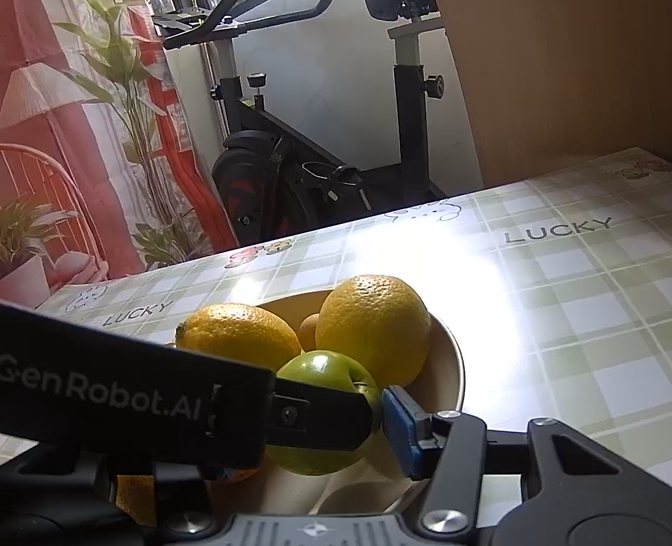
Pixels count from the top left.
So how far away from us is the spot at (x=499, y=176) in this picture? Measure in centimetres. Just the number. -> 56.8
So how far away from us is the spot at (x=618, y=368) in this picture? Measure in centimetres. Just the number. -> 17.7
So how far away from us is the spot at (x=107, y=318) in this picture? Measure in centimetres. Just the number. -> 44.6
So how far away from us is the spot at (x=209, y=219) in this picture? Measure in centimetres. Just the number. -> 125.4
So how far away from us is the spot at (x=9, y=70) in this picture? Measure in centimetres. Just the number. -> 64.1
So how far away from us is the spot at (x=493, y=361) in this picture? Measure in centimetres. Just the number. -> 21.5
